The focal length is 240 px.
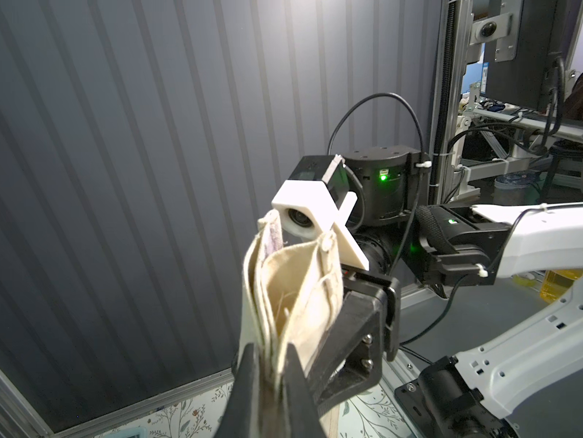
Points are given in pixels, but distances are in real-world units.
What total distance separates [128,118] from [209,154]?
0.136m

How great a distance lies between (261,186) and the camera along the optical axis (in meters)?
0.492

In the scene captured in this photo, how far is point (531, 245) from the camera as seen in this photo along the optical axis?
24.5 cm

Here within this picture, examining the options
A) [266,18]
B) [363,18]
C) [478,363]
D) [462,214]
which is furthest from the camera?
[363,18]

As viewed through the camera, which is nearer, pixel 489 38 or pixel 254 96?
pixel 254 96

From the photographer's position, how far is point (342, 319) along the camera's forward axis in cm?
15.5

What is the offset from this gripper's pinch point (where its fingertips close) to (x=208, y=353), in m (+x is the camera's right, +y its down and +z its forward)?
(-0.194, 0.255, 0.486)

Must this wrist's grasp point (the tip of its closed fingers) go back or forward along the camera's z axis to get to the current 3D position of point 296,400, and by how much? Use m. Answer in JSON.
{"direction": "back", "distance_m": 0.027}

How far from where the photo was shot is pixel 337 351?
136mm

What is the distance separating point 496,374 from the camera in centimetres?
34.9

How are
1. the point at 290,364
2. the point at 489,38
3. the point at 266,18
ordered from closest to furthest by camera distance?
the point at 290,364 < the point at 266,18 < the point at 489,38

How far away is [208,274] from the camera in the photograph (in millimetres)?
512

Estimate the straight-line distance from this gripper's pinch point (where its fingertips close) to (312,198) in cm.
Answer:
8.4

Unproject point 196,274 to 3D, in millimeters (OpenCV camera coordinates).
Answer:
(-202, 109, 501)

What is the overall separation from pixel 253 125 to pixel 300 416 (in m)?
0.444

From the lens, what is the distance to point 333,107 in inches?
19.51

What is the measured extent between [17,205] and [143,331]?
0.312 m

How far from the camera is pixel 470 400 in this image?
1.149 ft

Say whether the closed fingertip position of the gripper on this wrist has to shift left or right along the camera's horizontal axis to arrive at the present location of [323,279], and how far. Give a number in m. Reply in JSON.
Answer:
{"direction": "right", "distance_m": 0.022}

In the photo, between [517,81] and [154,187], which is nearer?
[154,187]

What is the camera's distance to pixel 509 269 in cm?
24.9

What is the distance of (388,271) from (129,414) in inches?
25.15

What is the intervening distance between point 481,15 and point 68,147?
80.2cm

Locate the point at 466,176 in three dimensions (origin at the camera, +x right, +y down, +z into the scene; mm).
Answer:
(430, -100, 653)

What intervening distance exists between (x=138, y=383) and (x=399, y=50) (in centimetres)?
88.2

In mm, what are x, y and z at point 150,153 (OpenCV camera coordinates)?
(-243, -105, 398)

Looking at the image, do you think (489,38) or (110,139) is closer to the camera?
(110,139)
